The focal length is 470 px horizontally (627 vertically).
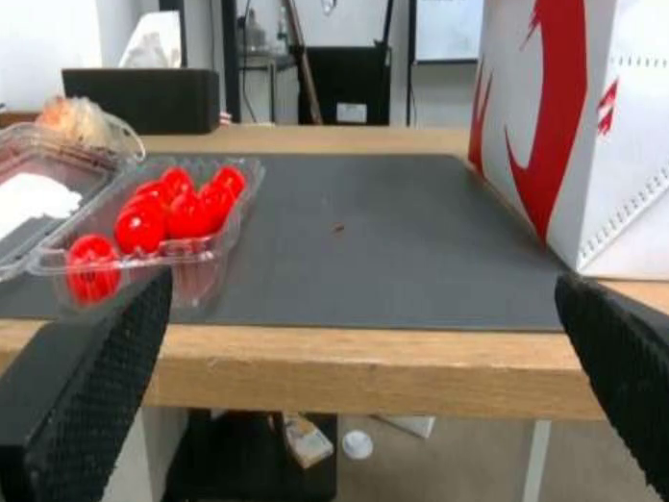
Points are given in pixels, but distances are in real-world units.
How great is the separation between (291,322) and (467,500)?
3.833 feet

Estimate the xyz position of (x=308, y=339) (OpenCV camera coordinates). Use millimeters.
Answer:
(-13, 32, 223)

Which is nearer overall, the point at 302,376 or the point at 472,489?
the point at 302,376

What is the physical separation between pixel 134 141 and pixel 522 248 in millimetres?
467

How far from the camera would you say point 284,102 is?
2.317 m

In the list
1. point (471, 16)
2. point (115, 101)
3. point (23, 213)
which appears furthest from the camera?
point (471, 16)

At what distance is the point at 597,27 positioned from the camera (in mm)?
263

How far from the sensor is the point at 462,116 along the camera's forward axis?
2.776m

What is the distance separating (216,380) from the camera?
21.4 centimetres

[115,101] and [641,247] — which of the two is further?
[115,101]

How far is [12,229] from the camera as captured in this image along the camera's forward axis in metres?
0.284

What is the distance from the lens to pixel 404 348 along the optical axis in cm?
21.6

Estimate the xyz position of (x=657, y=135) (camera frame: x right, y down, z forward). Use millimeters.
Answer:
(179, -48, 261)

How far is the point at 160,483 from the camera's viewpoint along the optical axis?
1.120 meters

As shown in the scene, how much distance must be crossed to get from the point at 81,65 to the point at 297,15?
197.9 centimetres

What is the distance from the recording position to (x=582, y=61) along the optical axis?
27.8 cm

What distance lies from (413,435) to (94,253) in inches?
52.03

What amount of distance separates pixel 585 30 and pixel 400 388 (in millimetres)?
196

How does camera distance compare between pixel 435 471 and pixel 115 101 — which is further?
pixel 435 471

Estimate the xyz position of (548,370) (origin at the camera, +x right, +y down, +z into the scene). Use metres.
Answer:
(0.093, 0.039, 0.203)

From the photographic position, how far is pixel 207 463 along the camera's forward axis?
1.227 m

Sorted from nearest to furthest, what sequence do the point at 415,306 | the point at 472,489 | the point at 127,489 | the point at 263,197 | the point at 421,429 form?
the point at 415,306, the point at 263,197, the point at 127,489, the point at 472,489, the point at 421,429

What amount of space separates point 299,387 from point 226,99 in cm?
135.2
